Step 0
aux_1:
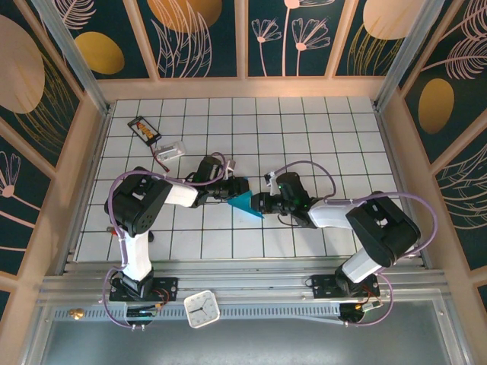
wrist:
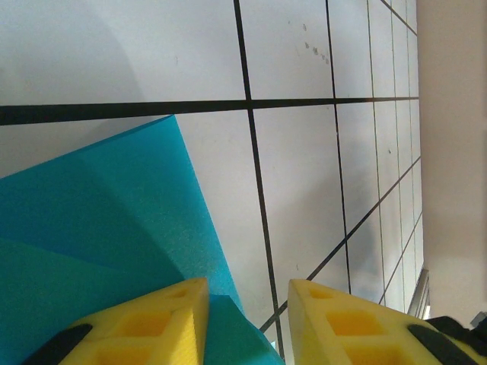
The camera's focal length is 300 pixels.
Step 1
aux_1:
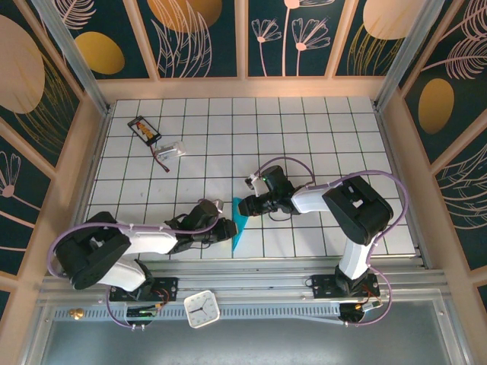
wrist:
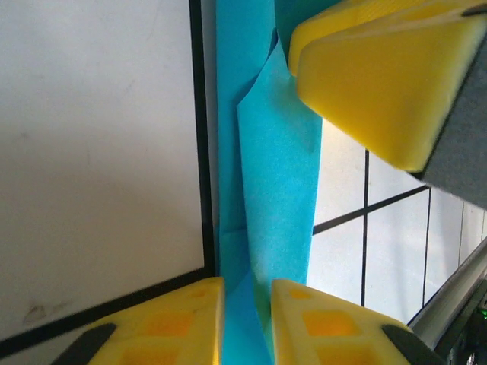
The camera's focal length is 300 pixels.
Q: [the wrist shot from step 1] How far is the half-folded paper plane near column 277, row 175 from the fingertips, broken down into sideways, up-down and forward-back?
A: right: 0.010 metres, up: 0.030 metres, forward: 0.022 metres
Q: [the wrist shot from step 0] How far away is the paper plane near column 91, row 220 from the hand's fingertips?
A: 0.050 metres
